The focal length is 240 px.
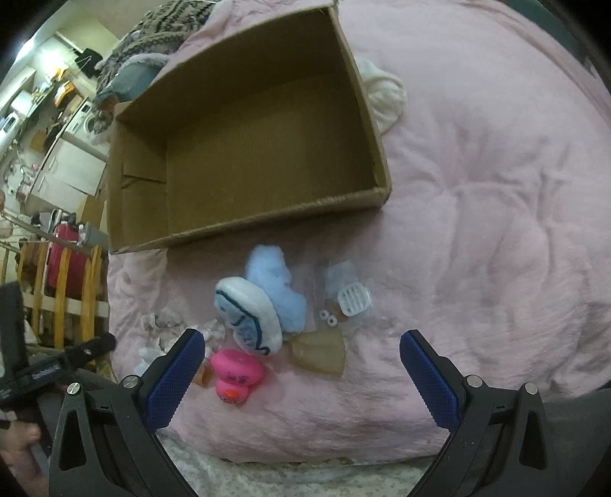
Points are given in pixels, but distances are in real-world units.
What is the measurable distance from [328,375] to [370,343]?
4.0cm

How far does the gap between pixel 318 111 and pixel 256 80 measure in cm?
8.6

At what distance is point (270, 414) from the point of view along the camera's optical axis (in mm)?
162

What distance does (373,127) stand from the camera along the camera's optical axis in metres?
0.116

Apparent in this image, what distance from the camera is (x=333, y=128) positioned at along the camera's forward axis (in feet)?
0.703

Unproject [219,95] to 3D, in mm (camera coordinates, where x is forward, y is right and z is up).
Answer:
(220, -104, 208)

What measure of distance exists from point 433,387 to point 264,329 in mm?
107

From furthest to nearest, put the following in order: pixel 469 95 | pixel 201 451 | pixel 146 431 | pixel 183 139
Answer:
pixel 183 139, pixel 469 95, pixel 201 451, pixel 146 431

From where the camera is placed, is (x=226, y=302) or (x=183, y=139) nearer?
(x=226, y=302)

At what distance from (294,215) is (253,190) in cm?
9.8

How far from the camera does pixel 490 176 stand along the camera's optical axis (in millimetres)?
170

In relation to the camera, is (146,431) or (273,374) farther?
(273,374)

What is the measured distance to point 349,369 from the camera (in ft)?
0.516

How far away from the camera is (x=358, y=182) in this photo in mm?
212

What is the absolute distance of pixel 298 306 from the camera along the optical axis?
6.65 inches

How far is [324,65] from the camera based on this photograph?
0.625 ft

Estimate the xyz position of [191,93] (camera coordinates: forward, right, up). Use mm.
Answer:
(198, -131, 202)
